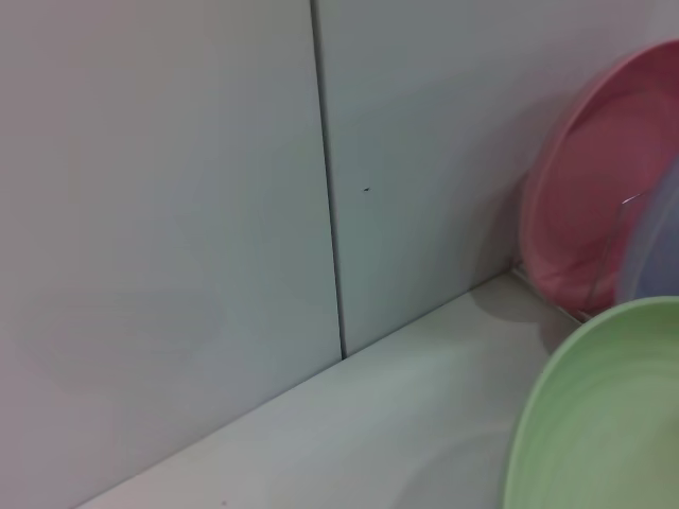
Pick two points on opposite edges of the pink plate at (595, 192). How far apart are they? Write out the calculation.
Real size ≈ 18.1 cm
Edges: (545, 297), (656, 45)
Apparent size = √((656 − 545)² + (297 − 45)²) = 275 px
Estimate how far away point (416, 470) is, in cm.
40.7
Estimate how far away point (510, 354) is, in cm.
47.6
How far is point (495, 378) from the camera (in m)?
0.46
